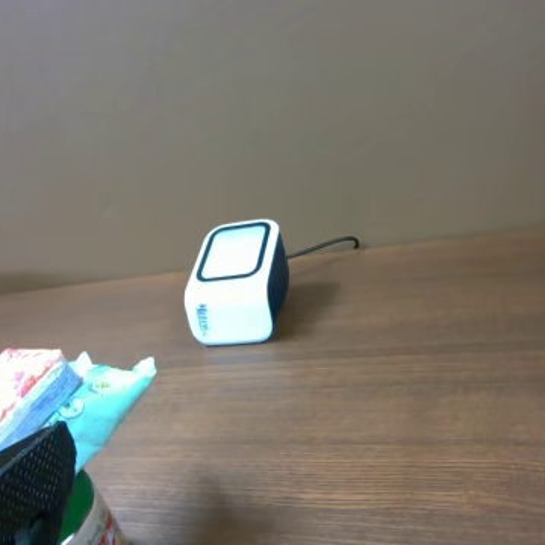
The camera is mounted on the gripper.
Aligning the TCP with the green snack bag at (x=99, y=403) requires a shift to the left.
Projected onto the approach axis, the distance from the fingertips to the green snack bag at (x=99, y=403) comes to 0.135 meters.
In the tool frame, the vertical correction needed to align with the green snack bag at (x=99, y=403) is 0.101 meters down.
